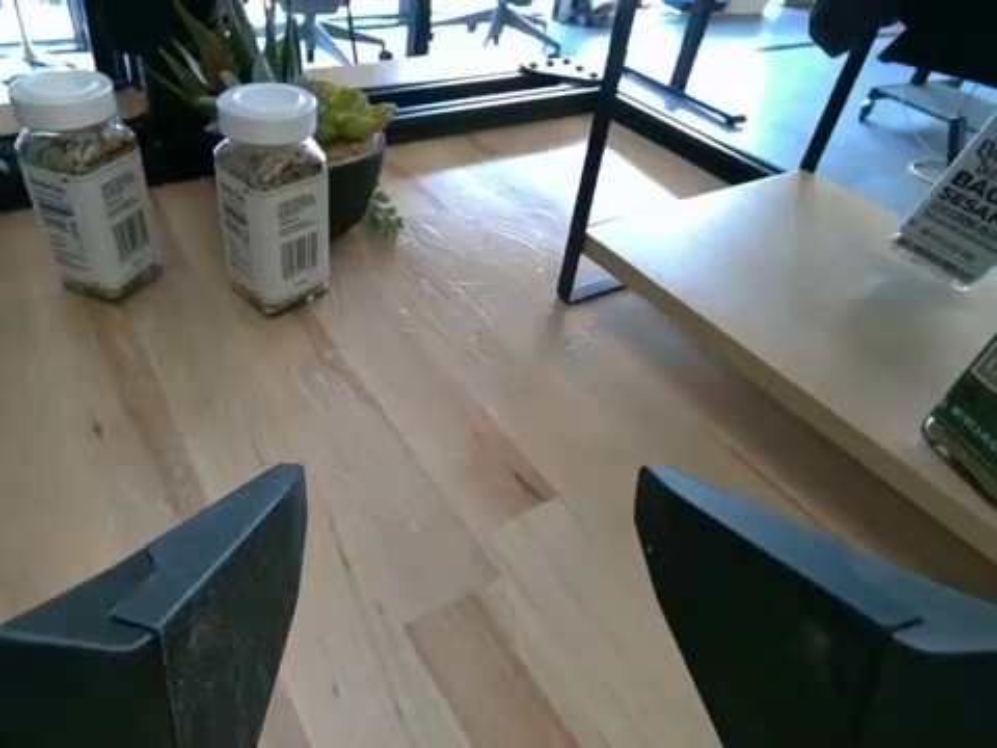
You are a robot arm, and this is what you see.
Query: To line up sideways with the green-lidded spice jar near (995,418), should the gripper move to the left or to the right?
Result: Right.
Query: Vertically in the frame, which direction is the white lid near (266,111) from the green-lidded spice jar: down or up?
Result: Up.
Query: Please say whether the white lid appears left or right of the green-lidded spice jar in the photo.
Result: Left.
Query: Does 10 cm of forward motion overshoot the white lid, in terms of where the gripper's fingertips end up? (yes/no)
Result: No.
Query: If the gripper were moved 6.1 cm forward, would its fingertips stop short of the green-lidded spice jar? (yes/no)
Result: Yes.
